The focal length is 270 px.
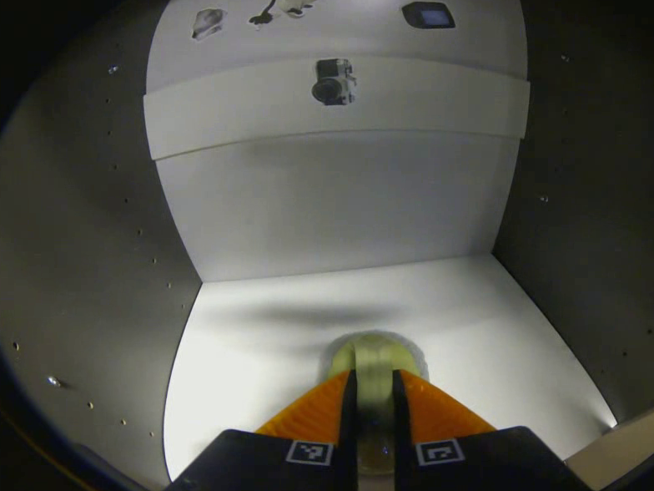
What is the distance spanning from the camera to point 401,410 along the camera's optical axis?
0.296ft

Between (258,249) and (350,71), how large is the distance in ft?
0.671

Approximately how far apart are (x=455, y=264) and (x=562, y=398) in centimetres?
20.4

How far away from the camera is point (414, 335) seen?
0.201 m

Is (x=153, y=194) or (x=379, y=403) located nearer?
(x=379, y=403)

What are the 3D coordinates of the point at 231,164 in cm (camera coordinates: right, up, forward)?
(-8.6, 7.9, 21.4)

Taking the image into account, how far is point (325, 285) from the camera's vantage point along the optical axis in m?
0.270

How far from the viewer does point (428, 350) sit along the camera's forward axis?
184mm

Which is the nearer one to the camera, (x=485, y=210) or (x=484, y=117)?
(x=484, y=117)

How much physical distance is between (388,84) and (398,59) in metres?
0.028

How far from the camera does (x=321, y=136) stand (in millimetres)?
201

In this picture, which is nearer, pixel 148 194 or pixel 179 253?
pixel 148 194

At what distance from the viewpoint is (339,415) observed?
0.293ft

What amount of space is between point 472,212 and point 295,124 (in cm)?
19.5

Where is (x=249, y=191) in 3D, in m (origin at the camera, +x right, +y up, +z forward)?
(-0.071, 0.054, 0.229)

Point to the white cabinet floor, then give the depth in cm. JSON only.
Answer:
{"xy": [241, 361], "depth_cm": 19.3}

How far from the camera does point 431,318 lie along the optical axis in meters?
0.214

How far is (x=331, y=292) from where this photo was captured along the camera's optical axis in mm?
261
